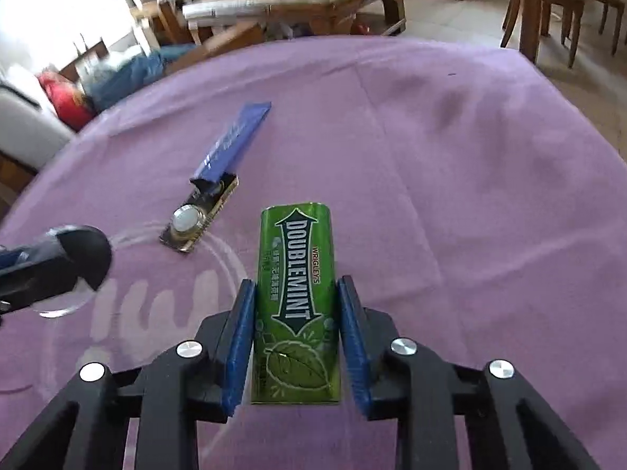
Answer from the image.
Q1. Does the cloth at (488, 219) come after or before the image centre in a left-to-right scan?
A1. After.

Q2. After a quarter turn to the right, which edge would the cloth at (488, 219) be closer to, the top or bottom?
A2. Bottom.

